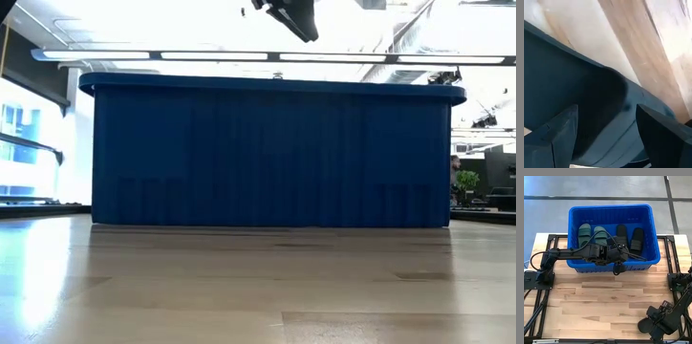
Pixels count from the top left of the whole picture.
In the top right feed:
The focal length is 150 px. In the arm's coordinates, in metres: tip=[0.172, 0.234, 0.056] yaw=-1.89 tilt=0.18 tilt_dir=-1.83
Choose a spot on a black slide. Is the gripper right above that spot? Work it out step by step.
Black slide: pixel (536, 70)
Where the gripper would land: (593, 80)
Gap right in the image: about -0.061 m
Gap up in the image: about 0.015 m
Image right, in the arm's axes = (cos(yaw), sin(yaw)) = (cos(-1.89), sin(-1.89)) = (-0.314, -0.949)
Image up, in the arm's axes = (-sin(yaw), cos(yaw)) = (0.949, -0.314)
Move = gap right * image right + gap up * image up = -0.061 * (-0.314, -0.949) + 0.015 * (0.949, -0.314) = (0.033, 0.053) m
Target = tip + move = (0.172, 0.234) + (0.033, 0.053) = (0.205, 0.287) m
Distance to move = sqrt(0.033^2 + 0.053^2) = 0.062 m
Lined up (within 0.02 m)? 0.062 >= 0.02, so no
